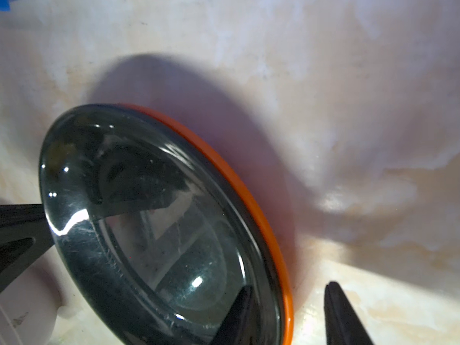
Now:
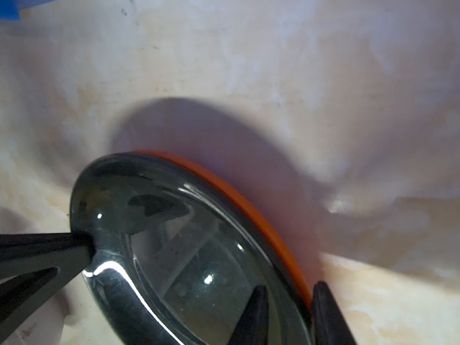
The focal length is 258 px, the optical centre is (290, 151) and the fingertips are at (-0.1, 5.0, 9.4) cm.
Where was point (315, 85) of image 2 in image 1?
[301, 55]
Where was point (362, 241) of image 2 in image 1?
[350, 217]
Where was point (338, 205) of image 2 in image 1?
[325, 180]
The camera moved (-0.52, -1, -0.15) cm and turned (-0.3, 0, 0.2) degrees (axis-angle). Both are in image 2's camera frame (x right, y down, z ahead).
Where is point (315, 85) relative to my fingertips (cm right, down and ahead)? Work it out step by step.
Same point in image 1: (301, 55)
Lens distortion: small
Corrected for the turn = (301, 55) rotated by (0.3, 0, -0.2) degrees = (301, 53)
Shift in y = 53 - 85 = -32 px
Pixels from centre = 53 - 151 = -98 px
Depth = (focal length * move down - pixels from centre * move ahead) / shift = (258 * (-1) - (-98) * (-0.15)) / (-32) = (-258 - 14.7) / (-32) = -272.7 / (-32) = 8.5 cm
Right of the camera = (x - centre x) * depth / focal length = (315 - 290) * 8.5 / 258 = 0.8 cm
Down from the camera = (y - centre y) * depth / focal length = (85 - 151) * 8.5 / 258 = -2.2 cm
From the fingertips = (right, down, depth) - fingertips = (0.8, -2.2, 8.5) - (-0.1, 5.0, 9.4) = (0.9, -7.2, -0.9) cm
If I closed now, would that point be between the fingertips? no
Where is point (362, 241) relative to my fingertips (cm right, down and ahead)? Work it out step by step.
Same point in image 1: (350, 217)
Lens distortion: small
Corrected for the turn = (350, 217) rotated by (0.3, 0, -0.2) degrees = (350, 215)
Shift in y = 215 - 241 = -26 px
Pixels from centre = 215 - 151 = 64 px
Depth = (focal length * move down - pixels from centre * move ahead) / shift = (258 * (-1) - 64 * (-0.15)) / (-26) = (-258 - (-9.6)) / (-26) = -248.4 / (-26) = 9.6 cm
Right of the camera ~ 2.7 cm
Down from the camera ~ 3.1 cm
From the fingertips = (right, down, depth) - fingertips = (2.7, 3.1, 9.6) - (-0.1, 5.0, 9.4) = (2.8, -1.9, 0.2) cm
If I closed now, would that point be between the fingertips? maybe
